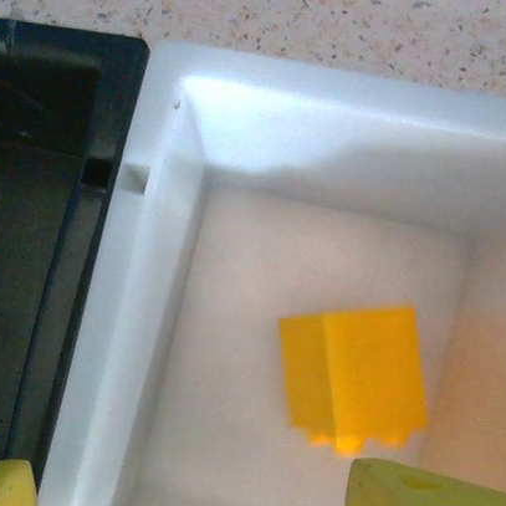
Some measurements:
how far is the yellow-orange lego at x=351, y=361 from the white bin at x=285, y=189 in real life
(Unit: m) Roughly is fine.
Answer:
0.07 metres.
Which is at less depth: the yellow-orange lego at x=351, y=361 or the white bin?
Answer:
The yellow-orange lego.
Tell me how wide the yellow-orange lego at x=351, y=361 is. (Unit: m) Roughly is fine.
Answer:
0.04 metres.
